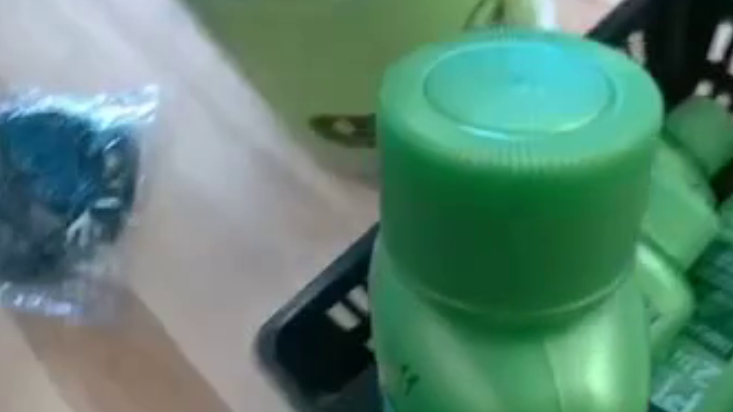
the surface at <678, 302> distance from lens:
16.5 cm
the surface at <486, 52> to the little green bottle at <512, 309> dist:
2.2 cm
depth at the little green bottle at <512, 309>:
5.7 cm
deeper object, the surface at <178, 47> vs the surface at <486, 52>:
the surface at <178, 47>
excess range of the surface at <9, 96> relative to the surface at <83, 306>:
5.8 cm
